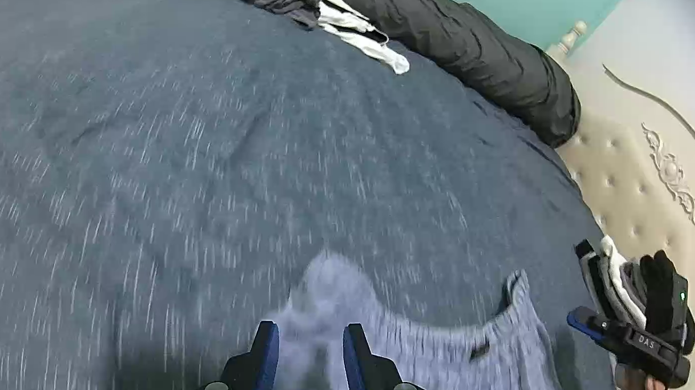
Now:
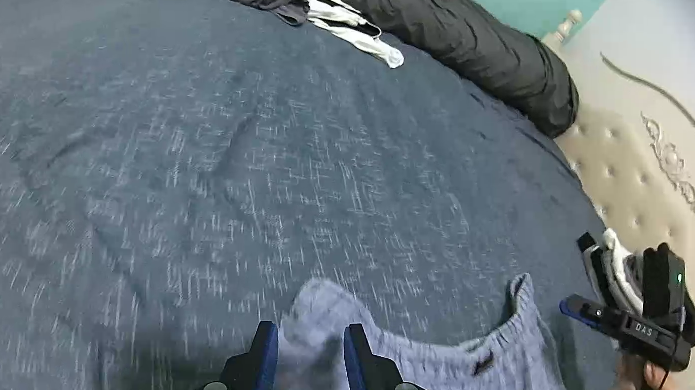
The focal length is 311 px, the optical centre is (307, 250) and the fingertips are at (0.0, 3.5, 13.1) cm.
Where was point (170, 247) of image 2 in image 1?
[188, 222]
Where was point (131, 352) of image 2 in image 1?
[146, 316]
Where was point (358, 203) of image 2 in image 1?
[362, 195]
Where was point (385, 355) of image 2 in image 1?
[386, 344]
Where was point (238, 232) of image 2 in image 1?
[252, 213]
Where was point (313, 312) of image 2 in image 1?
[321, 283]
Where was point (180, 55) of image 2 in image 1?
[197, 52]
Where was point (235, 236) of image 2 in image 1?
[249, 217]
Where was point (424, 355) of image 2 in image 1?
[423, 335]
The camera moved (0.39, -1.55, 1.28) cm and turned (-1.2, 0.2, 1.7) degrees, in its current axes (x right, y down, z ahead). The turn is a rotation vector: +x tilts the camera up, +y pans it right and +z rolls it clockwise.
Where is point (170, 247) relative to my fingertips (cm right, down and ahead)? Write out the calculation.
In image 1: (188, 222)
Lens distortion: small
Without the rotation = (188, 222) rotated by (1.2, -0.2, -1.7) degrees = (186, 219)
Parallax in y = 219 - 247 = -28 px
Pixels from centre = 219 - 250 = -31 px
Depth = (focal length * move down - pixels from centre * move ahead) / parallax = (311 * (-1.55) - (-31) * 1.28) / (-28) = (-482.05 - (-39.68)) / (-28) = -442.37 / (-28) = 15.8 cm
Right of the camera ≈ -7.5 cm
Down from the camera ≈ -0.2 cm
From the fingertips = (right, down, depth) - fingertips = (-7.5, -0.2, 15.8) - (0.0, 3.5, 13.1) = (-7.5, -3.7, 2.7) cm
Would the fingertips close on that exact spot? no
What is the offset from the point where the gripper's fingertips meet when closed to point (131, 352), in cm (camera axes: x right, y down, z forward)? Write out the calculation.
In image 1: (146, 316)
Lens distortion: too large to triangulate
Depth ≈ 11.8 cm
Right of the camera ≈ -7.9 cm
Down from the camera ≈ 4.6 cm
From the fingertips = (right, down, depth) - fingertips = (-7.9, 4.6, 11.8) - (0.0, 3.5, 13.1) = (-7.9, 1.1, -1.3) cm
Would the fingertips close on that exact spot? no
